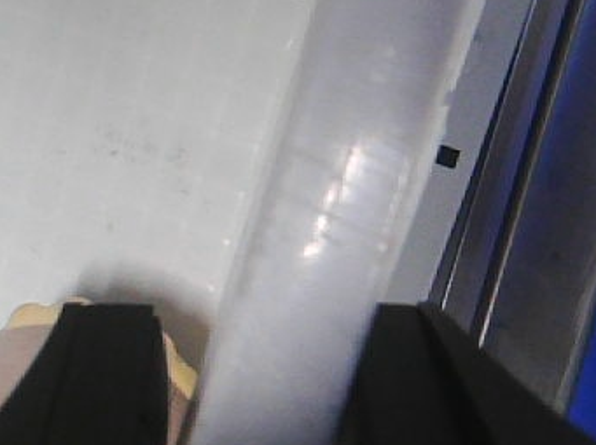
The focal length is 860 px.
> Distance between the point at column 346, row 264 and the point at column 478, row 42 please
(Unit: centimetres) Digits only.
18
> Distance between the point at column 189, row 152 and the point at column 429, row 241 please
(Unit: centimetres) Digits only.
10
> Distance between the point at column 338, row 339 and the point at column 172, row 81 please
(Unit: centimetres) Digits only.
24
